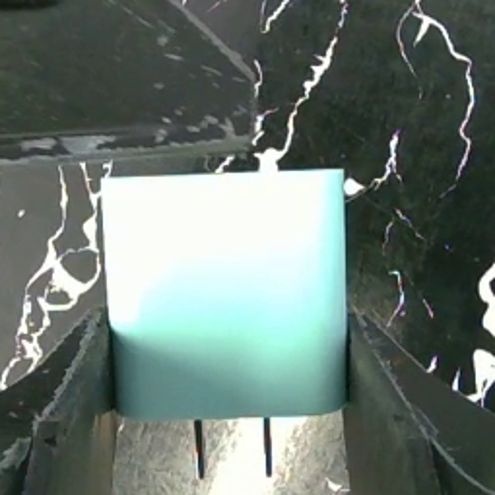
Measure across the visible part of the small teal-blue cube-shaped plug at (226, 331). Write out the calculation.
Actual size ≈ 4.0 cm
Endpoints: (221, 175), (229, 418)
Apparent size = √((229 − 221)² + (418 − 175)²) = 243 px
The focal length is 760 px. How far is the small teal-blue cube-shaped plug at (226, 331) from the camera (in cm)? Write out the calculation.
Distance from the camera = focal length × actual size ÷ apparent size = 760 × 4.0 ÷ 243 = 12.5 cm
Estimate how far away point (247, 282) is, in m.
0.125
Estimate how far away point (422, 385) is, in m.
0.104
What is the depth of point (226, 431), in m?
0.253
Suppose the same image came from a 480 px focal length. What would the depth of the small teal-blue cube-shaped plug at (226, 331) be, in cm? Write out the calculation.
Distance from the camera = focal length × actual size ÷ apparent size = 480 × 4.0 ÷ 243 = 7.9 cm
